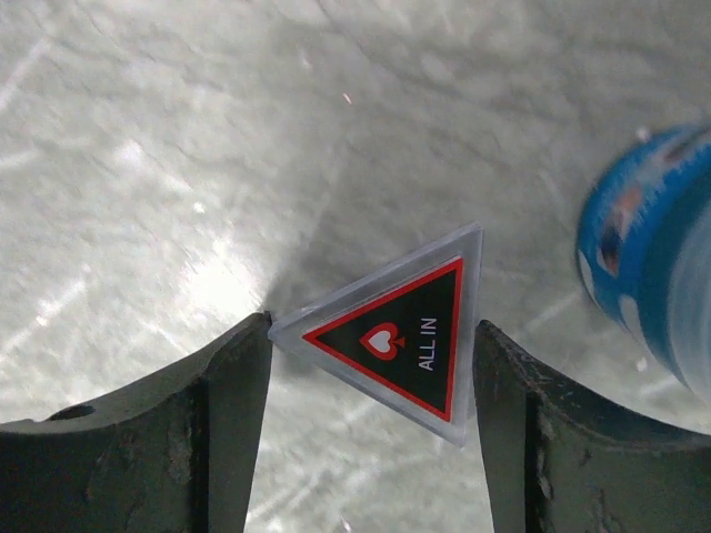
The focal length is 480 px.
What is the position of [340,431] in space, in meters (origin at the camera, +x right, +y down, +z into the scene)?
(-0.005, 0.057, 0.166)

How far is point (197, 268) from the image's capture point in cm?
15.3

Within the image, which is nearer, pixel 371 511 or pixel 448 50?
pixel 448 50

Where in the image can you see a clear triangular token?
(402, 339)

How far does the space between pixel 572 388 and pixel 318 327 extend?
79mm

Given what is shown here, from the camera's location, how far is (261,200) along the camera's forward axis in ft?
0.476

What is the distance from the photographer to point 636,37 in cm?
12.4

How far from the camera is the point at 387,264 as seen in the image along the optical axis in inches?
5.81

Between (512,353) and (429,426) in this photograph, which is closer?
(512,353)

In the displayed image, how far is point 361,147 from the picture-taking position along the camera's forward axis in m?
0.138

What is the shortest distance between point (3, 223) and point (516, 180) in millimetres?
155

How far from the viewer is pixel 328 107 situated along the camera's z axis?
13.6cm

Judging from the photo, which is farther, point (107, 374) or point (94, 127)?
point (107, 374)

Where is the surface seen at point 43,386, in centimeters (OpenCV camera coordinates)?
(-10.5, 4.1, 16.9)

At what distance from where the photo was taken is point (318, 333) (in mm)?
146

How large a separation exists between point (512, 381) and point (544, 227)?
0.207 ft

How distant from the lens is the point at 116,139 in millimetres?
143

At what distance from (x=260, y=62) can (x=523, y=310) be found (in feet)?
0.351
